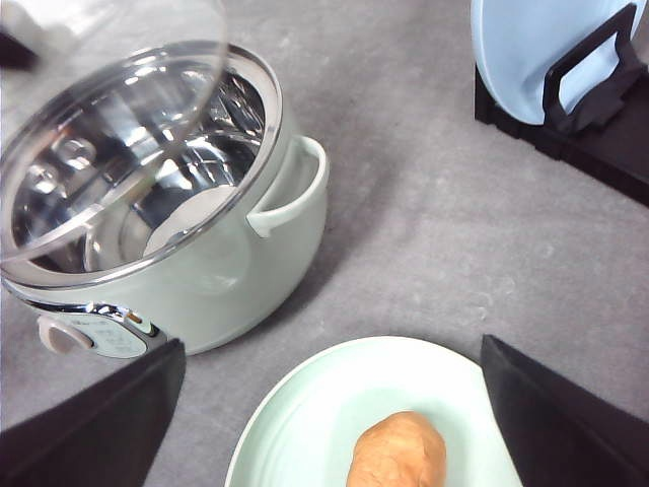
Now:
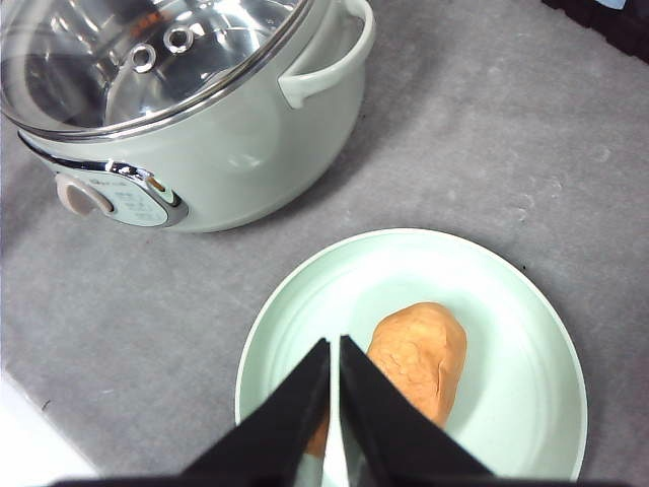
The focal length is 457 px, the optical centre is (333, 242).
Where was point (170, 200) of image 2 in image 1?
[148, 330]
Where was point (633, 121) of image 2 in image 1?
[569, 218]
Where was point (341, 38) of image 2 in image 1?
[300, 175]
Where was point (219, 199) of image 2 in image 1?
[196, 325]
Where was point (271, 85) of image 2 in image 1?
[241, 221]
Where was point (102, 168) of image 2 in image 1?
[83, 310]
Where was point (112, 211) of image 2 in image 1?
[92, 346]
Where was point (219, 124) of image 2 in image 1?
[194, 260]
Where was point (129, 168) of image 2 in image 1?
[109, 308]
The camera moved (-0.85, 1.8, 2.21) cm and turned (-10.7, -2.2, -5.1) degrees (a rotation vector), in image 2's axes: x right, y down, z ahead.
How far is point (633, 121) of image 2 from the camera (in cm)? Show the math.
Match in image 1: (569, 218)
Lens distortion: small
With the camera's turn undone = (569, 218) rotated by (10.7, 2.2, 5.1) degrees = (603, 152)
Parallax in y = 152 - 121 = 31 px
Pixels from centre = 152 - 242 = -90 px
Depth = (focal length * move down - pixels from centre * move ahead) / parallax = (457 * 1.8 - (-90) * 2.21) / 31 = (822.6 - (-198.9)) / 31 = 1021.5 / 31 = 33.0 cm
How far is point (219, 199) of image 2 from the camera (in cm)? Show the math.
Match in image 1: (196, 325)
Lens distortion: small
With the camera's turn undone = (196, 325) rotated by (10.7, 2.2, 5.1) degrees = (214, 227)
Parallax in y = 227 - 199 = 28 px
Pixels from centre = 227 - 242 = -15 px
Depth = (focal length * move down - pixels from centre * move ahead) / parallax = (457 * 1.8 - (-15) * 2.21) / 28 = (822.6 - (-33.15)) / 28 = 855.75 / 28 = 30.6 cm
